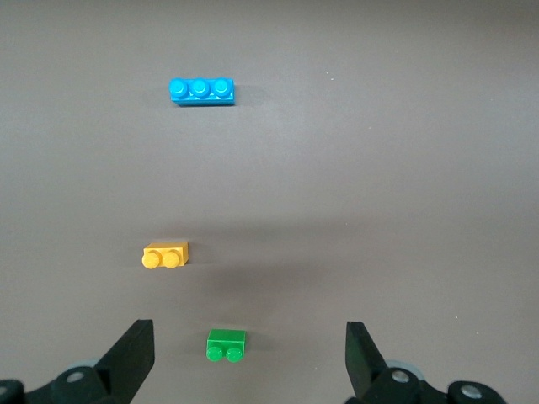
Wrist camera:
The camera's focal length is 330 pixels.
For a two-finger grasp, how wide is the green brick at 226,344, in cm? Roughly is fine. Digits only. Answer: 7
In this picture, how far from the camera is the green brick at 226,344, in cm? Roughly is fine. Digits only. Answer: 55
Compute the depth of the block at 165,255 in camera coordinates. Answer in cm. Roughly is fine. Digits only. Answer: 51
